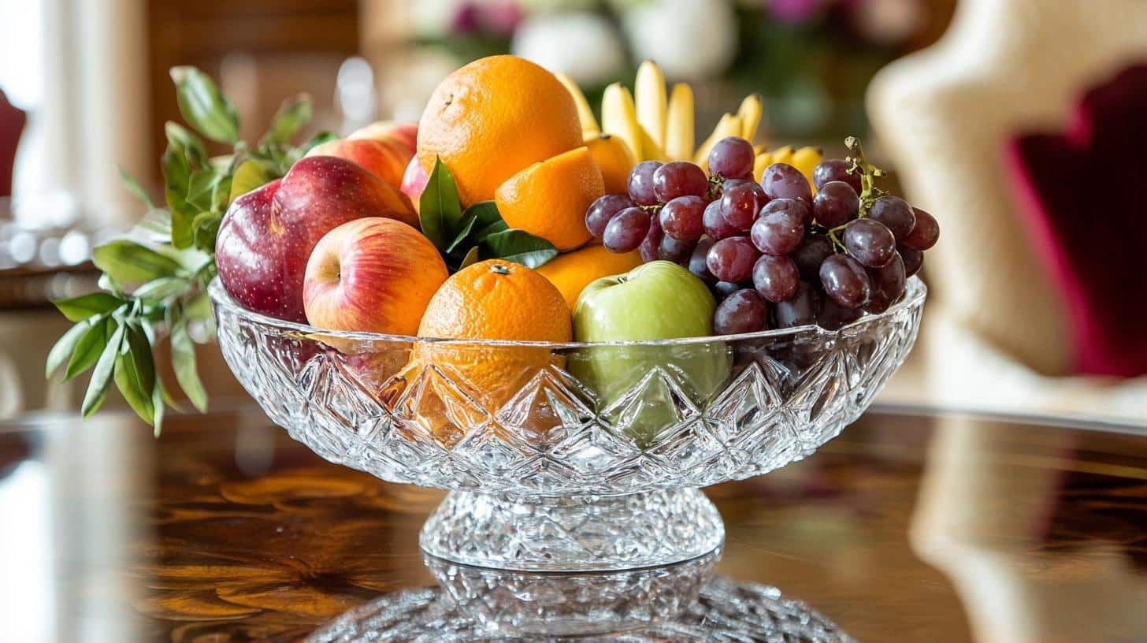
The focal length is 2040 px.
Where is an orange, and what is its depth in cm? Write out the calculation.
Position in the image: (483, 368)
Edges: (428, 429), (533, 271)
Span in pixels = √((533 − 428)² + (429 − 271)²) = 190 px
True span ≈ 8.1 cm
Distance = focal length × true span ÷ span in pixels = 2040 × 8.1 ÷ 190 = 87.0 cm
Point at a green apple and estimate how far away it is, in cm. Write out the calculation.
Position in the image: (640, 364)
Edges: (643, 447), (649, 263)
Span in pixels = √((649 − 643)² + (447 − 263)²) = 184 px
True span ≈ 7.8 cm
Distance = focal length × true span ÷ span in pixels = 2040 × 7.8 ÷ 184 = 86.5 cm
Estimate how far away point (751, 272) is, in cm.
89.5
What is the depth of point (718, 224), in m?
0.90
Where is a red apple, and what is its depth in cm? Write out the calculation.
Position in the image: (296, 230)
Edges: (223, 283), (369, 172)
Span in pixels = √((369 − 223)² + (283 − 172)²) = 183 px
True span ≈ 8.6 cm
Distance = focal length × true span ÷ span in pixels = 2040 × 8.6 ÷ 183 = 95.9 cm
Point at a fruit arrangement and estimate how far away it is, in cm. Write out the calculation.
Position in the image: (495, 234)
Edges: (97, 255), (922, 213)
Span in pixels = √((922 − 97)² + (255 − 213)²) = 826 px
True span ≈ 38.5 cm
Distance = focal length × true span ÷ span in pixels = 2040 × 38.5 ÷ 826 = 95.1 cm
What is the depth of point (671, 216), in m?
0.91
